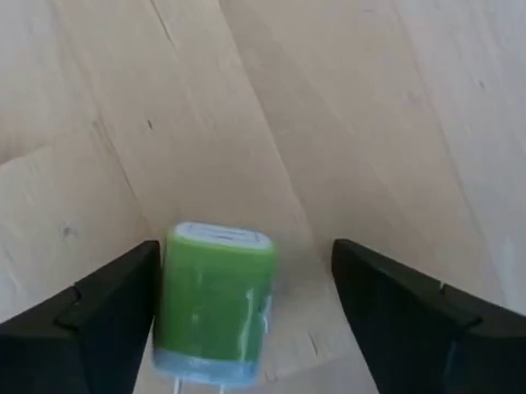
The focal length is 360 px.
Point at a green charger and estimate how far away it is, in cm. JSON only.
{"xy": [210, 326], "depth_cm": 8.5}
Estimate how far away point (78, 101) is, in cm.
10.9
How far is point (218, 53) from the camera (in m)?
0.105
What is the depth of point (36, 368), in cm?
4.6
